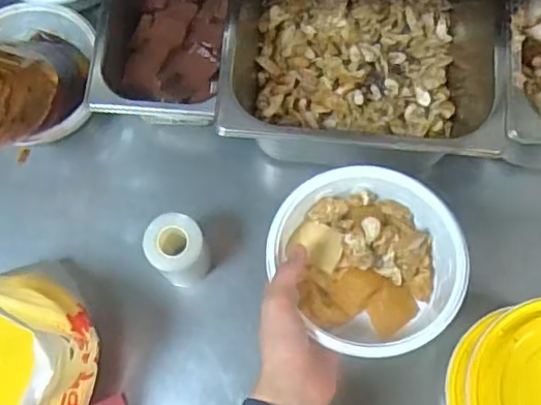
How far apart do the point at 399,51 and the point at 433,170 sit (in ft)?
0.496

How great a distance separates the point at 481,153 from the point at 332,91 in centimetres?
20.2

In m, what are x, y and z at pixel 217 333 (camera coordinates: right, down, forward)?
(-0.056, 0.139, 0.643)

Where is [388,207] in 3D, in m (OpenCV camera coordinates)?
(0.112, 0.004, 0.575)

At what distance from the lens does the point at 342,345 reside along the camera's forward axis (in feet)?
1.607

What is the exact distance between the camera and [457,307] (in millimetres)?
511

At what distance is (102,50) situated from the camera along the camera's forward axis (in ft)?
2.107

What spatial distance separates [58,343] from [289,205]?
229 mm

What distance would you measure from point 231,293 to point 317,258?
134 millimetres

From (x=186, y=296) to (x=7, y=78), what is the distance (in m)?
0.280

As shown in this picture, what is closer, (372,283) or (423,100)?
(372,283)

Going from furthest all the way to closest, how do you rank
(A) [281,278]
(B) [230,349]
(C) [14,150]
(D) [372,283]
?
(C) [14,150]
(B) [230,349]
(D) [372,283]
(A) [281,278]

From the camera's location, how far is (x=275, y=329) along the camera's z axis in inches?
18.68

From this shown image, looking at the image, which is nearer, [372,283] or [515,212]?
[372,283]

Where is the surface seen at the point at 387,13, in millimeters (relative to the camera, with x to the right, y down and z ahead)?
(140, -226, 727)

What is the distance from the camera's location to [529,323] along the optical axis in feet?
1.666

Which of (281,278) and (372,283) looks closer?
(281,278)

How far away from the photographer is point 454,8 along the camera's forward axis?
28.61 inches

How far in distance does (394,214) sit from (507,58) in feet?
0.584

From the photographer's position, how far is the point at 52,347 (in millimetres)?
476

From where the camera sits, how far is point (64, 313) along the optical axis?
57.0cm

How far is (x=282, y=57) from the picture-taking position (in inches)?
27.23

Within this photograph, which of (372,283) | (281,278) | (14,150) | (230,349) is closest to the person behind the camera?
(281,278)
